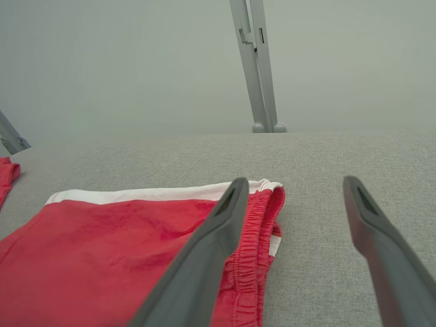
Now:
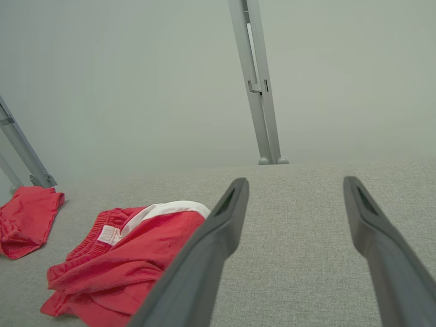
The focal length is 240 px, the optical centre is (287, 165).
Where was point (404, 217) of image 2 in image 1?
[433, 208]
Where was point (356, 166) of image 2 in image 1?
[369, 138]
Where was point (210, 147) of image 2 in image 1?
[196, 109]
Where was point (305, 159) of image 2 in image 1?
[304, 126]
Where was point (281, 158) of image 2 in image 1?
[278, 124]
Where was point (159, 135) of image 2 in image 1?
[137, 94]
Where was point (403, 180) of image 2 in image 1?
[427, 159]
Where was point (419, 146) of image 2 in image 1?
[433, 115]
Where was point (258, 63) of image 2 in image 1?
[252, 6]
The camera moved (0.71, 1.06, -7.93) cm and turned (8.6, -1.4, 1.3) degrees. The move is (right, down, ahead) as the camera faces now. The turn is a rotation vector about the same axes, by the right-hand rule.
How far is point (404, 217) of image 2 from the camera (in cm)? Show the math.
In image 1: (433, 208)
Lens distortion: small
Corrected for the turn = (433, 208) rotated by (-8.6, 1.4, -1.3) degrees = (448, 244)
Disparity in x = 448 - 404 = 44 px
Pixels from centre = 448 - 287 = 161 px
Depth = (focal length * move right - pixels from centre * move ahead) / disparity = (240 * 0.71 - 161 * (-7.93)) / 44 = (170.4 - (-1276.73)) / 44 = 1447.13 / 44 = 32.9 cm
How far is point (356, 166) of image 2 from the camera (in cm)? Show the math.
In image 1: (369, 138)
Lens distortion: small
Corrected for the turn = (369, 138) rotated by (-8.6, 1.4, -1.3) degrees = (375, 172)
Disparity in x = 375 - 356 = 19 px
Pixels from centre = 375 - 287 = 88 px
Depth = (focal length * move right - pixels from centre * move ahead) / disparity = (240 * 0.71 - 88 * (-7.93)) / 19 = (170.4 - (-697.84)) / 19 = 868.24 / 19 = 45.7 cm
